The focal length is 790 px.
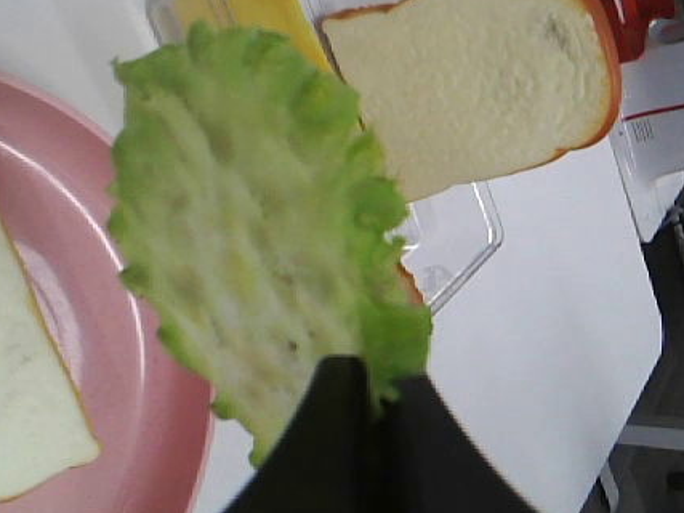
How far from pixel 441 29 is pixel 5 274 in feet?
0.731

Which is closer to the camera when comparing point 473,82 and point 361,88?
point 473,82

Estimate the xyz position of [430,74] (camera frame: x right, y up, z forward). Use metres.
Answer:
(0.043, 0.089, 0.383)

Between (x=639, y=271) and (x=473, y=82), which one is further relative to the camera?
(x=639, y=271)

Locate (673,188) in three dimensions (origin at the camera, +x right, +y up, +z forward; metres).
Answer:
(0.920, 0.189, 2.170)

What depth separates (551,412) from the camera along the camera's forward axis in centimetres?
56.6

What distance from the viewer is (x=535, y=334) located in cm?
55.9

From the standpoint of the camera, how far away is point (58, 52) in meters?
0.303

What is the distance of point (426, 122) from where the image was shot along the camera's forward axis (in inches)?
15.59

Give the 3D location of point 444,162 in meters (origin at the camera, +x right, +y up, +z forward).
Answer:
(0.053, 0.048, 0.402)

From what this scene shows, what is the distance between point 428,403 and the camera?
0.101 m

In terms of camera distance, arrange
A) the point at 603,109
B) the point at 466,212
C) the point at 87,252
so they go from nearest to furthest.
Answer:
the point at 87,252, the point at 603,109, the point at 466,212

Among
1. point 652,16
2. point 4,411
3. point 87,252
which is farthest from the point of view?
point 652,16

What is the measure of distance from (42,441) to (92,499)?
4.2 cm

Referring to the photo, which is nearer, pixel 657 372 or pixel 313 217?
pixel 313 217

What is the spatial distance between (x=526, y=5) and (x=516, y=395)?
277 millimetres

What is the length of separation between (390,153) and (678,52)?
151.2 cm

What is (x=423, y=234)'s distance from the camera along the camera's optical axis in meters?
0.460

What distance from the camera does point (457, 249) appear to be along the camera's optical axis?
1.483 feet

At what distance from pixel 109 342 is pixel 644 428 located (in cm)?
177.9

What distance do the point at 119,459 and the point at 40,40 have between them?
15.9cm

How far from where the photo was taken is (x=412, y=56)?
0.383 meters

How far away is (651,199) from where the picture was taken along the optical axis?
2.046 m
